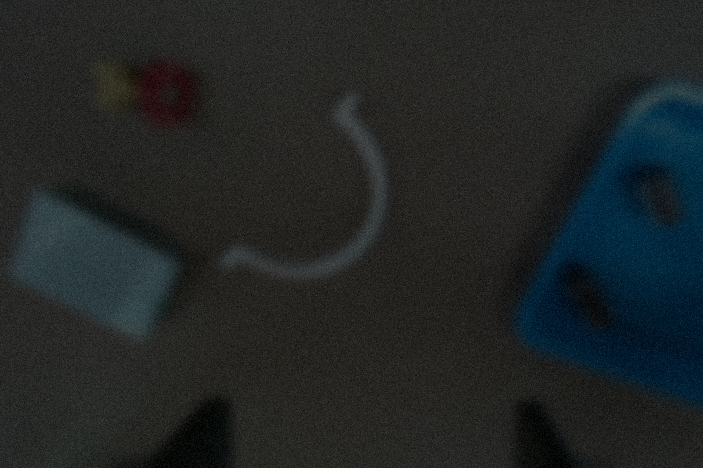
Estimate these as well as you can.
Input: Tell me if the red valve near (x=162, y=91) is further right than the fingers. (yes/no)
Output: no
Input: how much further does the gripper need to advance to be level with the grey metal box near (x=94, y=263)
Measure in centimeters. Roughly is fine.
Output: 27 cm
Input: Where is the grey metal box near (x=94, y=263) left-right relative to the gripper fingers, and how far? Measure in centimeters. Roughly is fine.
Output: left: 27 cm
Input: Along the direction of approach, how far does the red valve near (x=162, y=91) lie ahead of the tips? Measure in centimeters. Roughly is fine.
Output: 22 cm
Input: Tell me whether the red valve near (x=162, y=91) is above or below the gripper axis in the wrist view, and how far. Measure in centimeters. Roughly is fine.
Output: up: 16 cm
